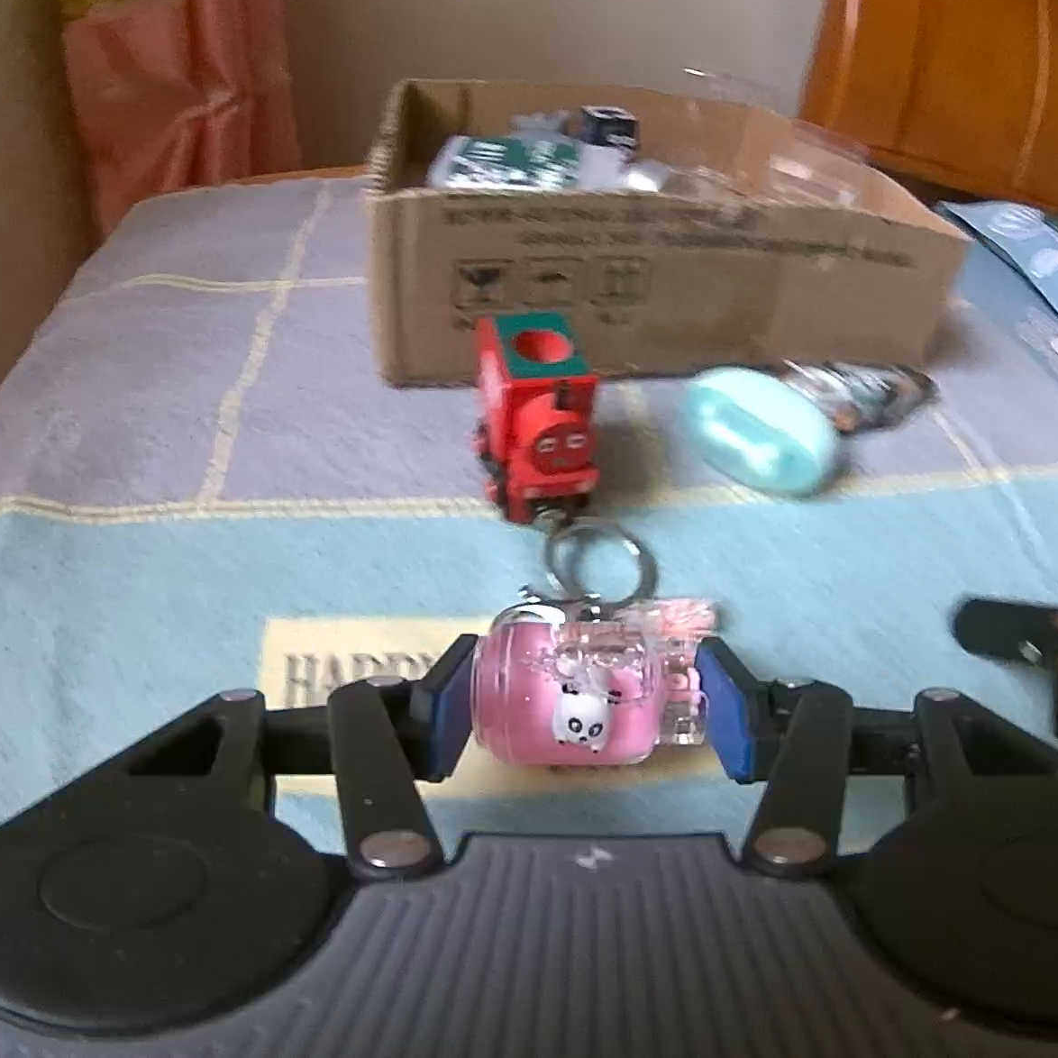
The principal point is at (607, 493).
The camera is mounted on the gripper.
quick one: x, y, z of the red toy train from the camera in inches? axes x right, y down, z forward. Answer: -0.6, -1.1, 7.1
